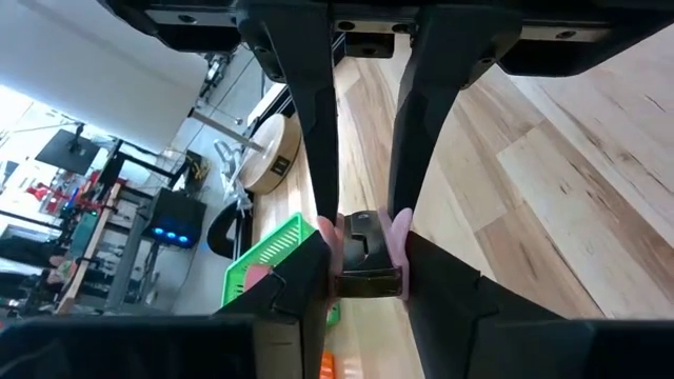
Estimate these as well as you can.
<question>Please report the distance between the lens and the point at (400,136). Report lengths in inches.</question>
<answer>4.6 inches</answer>
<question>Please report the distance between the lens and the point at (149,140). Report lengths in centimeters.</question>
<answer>45.8 centimeters</answer>
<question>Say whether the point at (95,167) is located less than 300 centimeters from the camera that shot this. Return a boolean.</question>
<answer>False</answer>
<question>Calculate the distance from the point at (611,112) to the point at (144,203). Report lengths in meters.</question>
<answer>4.205 meters</answer>
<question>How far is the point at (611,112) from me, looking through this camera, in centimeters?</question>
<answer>22.1 centimeters</answer>
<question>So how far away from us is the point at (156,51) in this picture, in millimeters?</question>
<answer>422 millimeters</answer>
